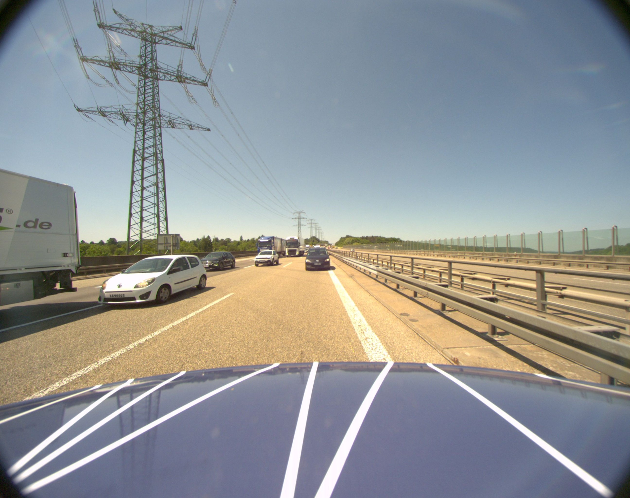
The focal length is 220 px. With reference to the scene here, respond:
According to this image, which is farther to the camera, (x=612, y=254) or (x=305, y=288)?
(x=612, y=254)

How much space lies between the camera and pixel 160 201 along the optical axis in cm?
5679

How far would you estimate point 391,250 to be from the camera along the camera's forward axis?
7363 centimetres

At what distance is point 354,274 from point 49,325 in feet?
38.5

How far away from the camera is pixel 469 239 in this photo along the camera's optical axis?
3587cm

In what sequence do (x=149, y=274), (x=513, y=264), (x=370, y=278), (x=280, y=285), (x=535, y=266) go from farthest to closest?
(x=513, y=264), (x=535, y=266), (x=370, y=278), (x=280, y=285), (x=149, y=274)

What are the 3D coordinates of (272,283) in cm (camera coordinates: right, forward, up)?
(-213, 1075, -156)

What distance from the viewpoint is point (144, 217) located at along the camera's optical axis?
55833mm

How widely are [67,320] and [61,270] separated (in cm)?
164

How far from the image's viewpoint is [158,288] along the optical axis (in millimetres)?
6589

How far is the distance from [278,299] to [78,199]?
22.4 feet

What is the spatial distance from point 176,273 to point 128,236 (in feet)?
188

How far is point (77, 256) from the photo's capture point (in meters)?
6.82

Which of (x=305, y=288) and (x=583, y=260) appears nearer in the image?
(x=305, y=288)

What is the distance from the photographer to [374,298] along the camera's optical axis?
6.87 metres

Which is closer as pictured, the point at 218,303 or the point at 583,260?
the point at 218,303

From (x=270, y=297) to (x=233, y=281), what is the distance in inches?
202

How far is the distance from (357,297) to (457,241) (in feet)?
132

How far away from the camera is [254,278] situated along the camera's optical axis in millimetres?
13175

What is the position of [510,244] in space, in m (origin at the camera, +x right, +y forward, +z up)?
(24.48, 27.87, 0.82)

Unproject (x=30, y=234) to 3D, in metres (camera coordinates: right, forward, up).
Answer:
(-7.40, 5.72, 0.43)

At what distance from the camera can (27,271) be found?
18.6 ft

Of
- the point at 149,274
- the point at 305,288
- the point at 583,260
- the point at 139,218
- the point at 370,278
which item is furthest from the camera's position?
the point at 139,218
